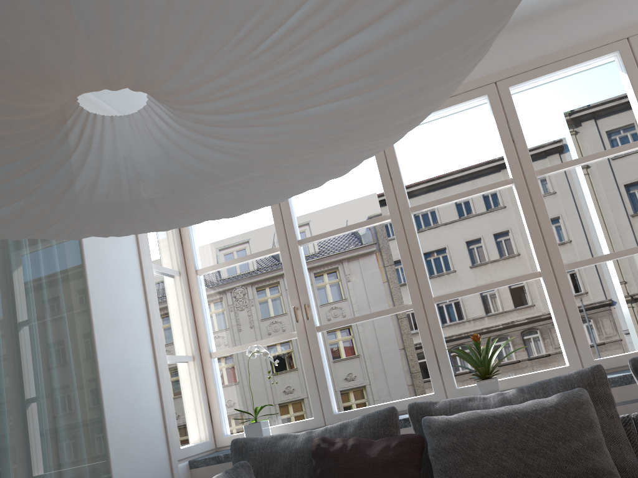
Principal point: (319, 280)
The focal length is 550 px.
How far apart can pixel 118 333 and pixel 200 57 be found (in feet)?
7.15

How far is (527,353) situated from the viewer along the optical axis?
5343cm

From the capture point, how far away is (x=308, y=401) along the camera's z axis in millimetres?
61175

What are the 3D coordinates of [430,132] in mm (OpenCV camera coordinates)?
(5575, -7434, 27620)

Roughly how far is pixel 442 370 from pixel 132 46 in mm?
2565

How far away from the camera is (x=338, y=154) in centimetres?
112

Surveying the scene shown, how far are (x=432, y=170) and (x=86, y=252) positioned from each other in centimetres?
2675

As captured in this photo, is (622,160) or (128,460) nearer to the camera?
(128,460)

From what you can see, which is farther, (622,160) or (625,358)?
(622,160)

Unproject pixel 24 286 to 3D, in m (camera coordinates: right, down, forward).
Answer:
(-1.16, 0.02, 2.17)

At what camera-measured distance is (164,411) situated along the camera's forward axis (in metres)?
2.84

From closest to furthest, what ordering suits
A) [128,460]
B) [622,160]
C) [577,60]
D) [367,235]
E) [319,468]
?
[319,468]
[128,460]
[577,60]
[622,160]
[367,235]

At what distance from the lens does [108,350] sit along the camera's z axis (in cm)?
255

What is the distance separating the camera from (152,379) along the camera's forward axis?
2828 millimetres

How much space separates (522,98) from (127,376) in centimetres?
2636

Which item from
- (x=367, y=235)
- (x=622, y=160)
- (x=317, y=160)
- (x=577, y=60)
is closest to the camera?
(x=317, y=160)

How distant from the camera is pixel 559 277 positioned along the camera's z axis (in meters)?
2.84

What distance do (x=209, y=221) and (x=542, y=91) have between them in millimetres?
18318

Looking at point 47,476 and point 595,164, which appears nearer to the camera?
point 47,476

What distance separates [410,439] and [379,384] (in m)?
57.8

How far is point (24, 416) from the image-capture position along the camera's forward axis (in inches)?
79.1

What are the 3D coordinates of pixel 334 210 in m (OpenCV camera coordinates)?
(1.78, -7.91, 61.88)

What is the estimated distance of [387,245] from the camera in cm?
5971
